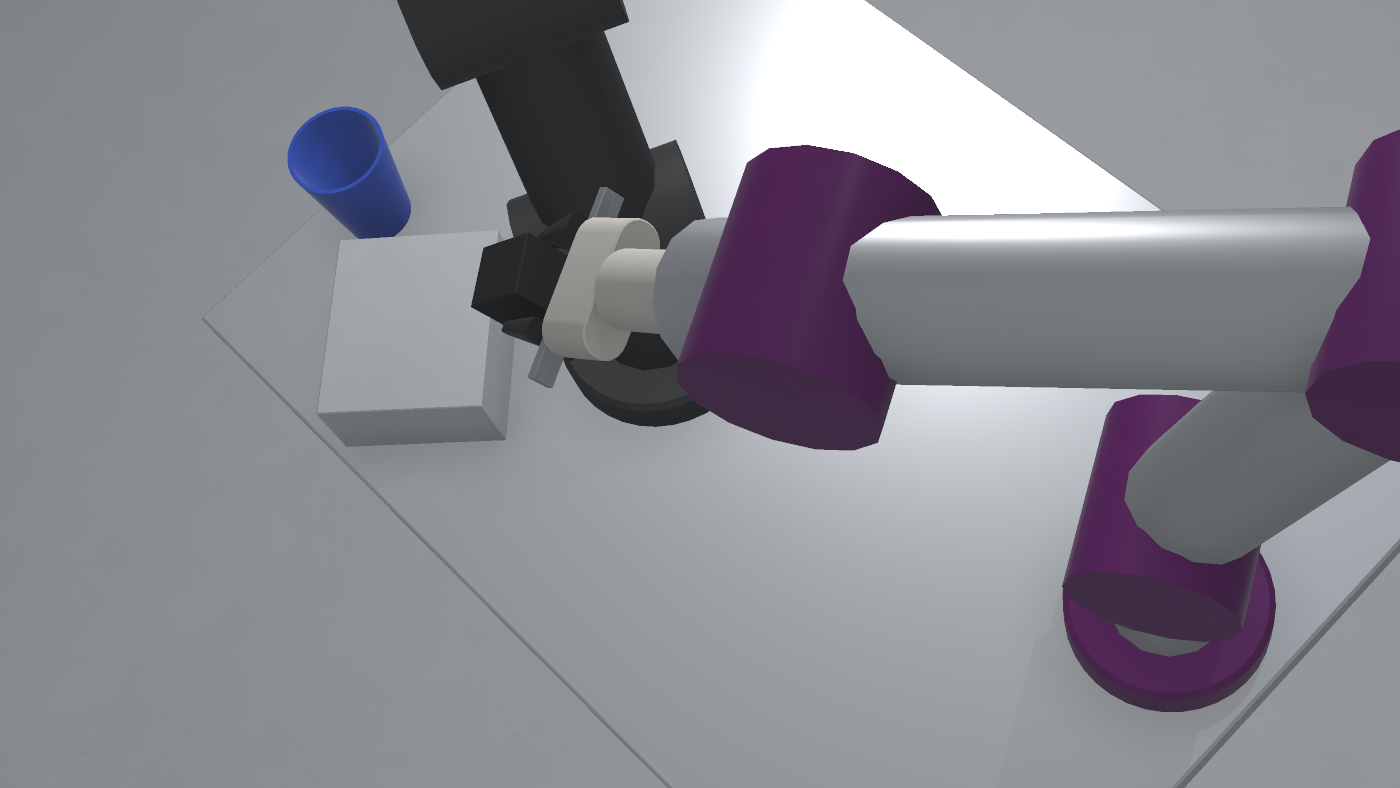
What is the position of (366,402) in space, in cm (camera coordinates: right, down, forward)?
(-23.4, 0.6, 137.2)

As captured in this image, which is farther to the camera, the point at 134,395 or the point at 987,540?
the point at 134,395

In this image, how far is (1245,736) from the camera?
1.840 meters

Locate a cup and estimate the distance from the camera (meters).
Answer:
(343,160), 1.485 meters

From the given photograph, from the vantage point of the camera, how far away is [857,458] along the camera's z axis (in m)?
1.347

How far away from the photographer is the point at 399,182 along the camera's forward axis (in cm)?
146.9

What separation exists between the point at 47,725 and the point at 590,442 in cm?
98.8

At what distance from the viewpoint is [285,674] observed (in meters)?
2.061

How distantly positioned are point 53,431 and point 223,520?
0.839 feet

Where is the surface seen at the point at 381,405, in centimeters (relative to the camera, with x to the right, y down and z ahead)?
(-22.3, 0.8, 136.9)

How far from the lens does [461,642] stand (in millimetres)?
2037

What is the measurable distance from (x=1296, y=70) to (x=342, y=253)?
1170 millimetres

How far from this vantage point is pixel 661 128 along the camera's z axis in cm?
149.2

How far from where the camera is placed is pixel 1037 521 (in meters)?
1.303

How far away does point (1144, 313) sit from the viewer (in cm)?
80.8

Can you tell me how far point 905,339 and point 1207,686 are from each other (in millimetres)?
455

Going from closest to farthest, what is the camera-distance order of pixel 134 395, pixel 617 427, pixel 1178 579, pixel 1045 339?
pixel 1045 339 → pixel 1178 579 → pixel 617 427 → pixel 134 395

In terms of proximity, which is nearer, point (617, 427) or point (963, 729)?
point (963, 729)
